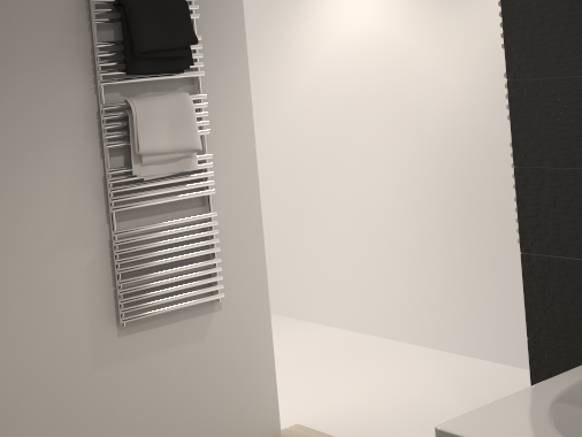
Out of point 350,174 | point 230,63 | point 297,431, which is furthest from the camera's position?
point 350,174

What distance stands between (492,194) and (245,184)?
55.0 inches

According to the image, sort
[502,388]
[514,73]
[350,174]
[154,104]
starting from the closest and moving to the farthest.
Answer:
1. [514,73]
2. [154,104]
3. [502,388]
4. [350,174]

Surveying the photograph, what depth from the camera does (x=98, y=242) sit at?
3.70 meters

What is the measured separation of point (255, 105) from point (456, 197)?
1.57 metres

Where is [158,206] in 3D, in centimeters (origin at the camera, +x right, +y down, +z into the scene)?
(-50, -4, 386)

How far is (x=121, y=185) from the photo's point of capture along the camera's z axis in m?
3.71

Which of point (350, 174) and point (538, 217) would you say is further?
point (350, 174)

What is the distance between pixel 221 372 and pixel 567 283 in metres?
1.46

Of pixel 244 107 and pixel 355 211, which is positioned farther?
pixel 355 211

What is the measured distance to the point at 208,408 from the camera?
4081 mm

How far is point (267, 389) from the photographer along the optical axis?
14.0 ft

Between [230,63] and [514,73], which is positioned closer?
[514,73]

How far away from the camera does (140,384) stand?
3.86 m

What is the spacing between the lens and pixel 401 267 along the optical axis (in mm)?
5480

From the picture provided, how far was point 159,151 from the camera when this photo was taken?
372 cm

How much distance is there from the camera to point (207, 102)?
3984 mm

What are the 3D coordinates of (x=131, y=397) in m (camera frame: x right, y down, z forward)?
(-0.59, 0.66, 3.84)

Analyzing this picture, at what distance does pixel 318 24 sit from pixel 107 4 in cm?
221

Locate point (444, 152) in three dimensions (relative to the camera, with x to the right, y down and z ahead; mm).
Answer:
(756, -331, 5125)

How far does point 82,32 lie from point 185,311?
1.15 metres

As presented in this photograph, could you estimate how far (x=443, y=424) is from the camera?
2417mm

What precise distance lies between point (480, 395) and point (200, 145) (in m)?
1.77
